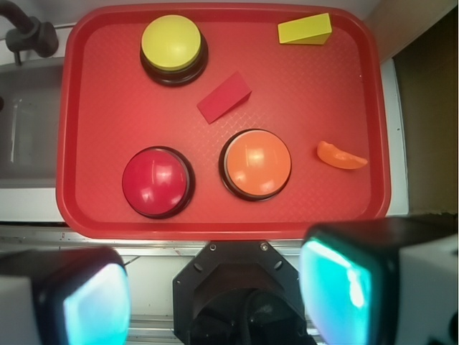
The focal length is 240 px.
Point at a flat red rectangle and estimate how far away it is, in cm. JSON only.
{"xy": [224, 98], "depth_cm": 28.9}
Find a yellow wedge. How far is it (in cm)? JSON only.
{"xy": [305, 29], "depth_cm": 29.5}
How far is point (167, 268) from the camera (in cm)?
29.0
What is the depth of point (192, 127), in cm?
30.1
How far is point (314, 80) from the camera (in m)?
0.306
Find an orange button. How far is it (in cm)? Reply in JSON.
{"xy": [256, 163], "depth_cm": 26.2}
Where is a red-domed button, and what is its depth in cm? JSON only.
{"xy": [155, 181], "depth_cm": 26.0}
